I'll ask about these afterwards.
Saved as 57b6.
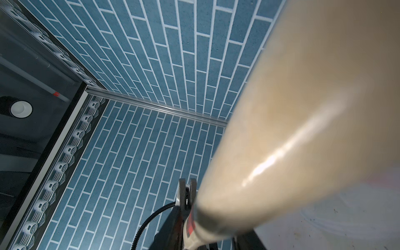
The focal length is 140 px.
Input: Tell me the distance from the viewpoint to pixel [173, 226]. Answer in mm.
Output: 76 mm
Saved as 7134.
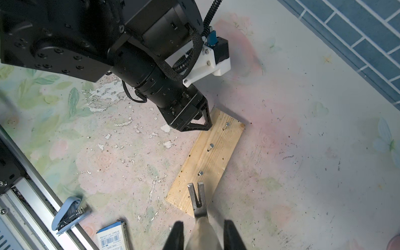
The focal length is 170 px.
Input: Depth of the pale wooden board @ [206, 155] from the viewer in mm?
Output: 343 mm
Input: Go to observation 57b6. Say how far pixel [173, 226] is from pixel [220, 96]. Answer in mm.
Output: 540 mm
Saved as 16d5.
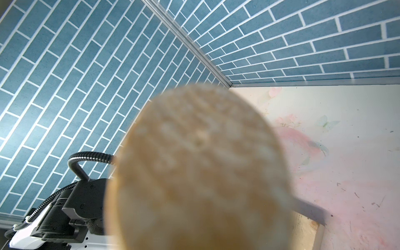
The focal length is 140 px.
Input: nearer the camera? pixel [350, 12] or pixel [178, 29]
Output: pixel [350, 12]
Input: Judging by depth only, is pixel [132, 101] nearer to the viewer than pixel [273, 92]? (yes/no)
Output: no
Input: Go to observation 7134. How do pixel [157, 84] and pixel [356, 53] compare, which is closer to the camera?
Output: pixel [157, 84]
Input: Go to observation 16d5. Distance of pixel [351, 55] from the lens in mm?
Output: 350 mm
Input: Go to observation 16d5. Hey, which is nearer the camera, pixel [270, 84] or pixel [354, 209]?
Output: pixel [354, 209]
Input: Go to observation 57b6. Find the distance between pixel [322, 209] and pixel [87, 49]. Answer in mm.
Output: 811 mm
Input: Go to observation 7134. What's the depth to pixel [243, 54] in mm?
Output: 449 mm
